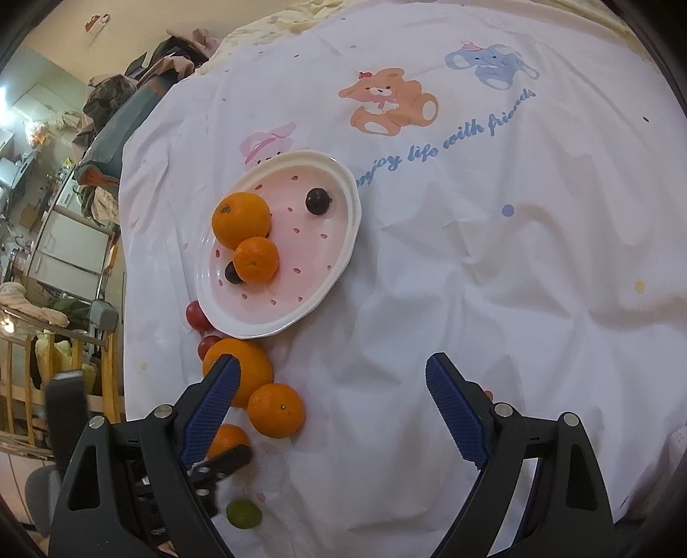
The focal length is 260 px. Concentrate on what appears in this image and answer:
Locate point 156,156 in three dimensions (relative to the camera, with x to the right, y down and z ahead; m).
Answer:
(-0.382, -0.279, 0.429)

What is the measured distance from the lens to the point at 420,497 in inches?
4.76

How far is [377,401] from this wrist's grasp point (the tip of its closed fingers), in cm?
6.4

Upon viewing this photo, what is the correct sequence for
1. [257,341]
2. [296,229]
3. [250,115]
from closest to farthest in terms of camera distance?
[257,341]
[296,229]
[250,115]

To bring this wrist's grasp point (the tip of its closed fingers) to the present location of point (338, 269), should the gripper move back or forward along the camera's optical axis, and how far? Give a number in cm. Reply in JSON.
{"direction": "forward", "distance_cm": 6.4}

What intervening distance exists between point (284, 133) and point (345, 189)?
0.170 m

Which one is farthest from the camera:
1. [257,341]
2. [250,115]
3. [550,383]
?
[250,115]

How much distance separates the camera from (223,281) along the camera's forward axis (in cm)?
27.4

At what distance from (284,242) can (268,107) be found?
0.270 metres

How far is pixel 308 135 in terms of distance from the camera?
0.288 metres

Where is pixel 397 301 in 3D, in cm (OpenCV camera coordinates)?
(4.5, 1.1, 18.0)

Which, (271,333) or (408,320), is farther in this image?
(271,333)

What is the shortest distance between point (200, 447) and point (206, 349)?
0.613 ft

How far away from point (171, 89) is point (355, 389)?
86.3cm

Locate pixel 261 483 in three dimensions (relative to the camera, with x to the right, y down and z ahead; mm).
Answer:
(-61, 169, 174)

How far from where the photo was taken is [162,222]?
358 millimetres

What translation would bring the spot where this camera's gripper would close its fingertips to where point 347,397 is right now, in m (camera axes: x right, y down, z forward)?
(0.009, 0.044, 0.051)

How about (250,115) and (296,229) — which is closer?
(296,229)

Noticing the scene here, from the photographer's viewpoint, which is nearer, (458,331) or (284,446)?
(458,331)

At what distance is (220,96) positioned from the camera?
1.225ft

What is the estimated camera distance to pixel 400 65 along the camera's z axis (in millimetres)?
256

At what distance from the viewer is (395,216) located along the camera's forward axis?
201mm

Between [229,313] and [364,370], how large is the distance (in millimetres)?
144

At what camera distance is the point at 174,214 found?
0.351m

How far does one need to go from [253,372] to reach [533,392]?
0.205m

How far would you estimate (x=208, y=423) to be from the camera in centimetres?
7.7

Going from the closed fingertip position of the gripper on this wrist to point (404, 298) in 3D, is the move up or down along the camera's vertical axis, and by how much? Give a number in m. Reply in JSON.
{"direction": "up", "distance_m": 0.028}
